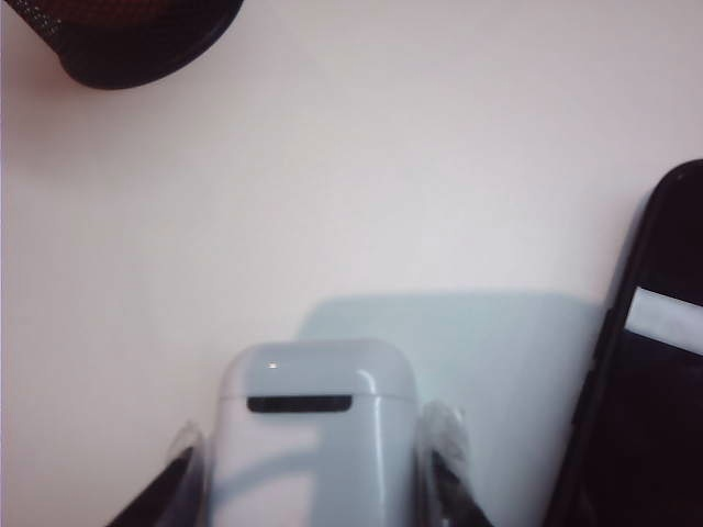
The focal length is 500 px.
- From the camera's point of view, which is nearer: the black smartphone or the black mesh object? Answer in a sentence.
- Between the black smartphone and the black mesh object, the one that comes first in depth is the black smartphone.
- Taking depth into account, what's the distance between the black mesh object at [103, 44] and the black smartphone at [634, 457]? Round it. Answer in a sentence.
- The actual distance between the black mesh object at [103, 44] and the black smartphone at [634, 457] is close to 20 cm.
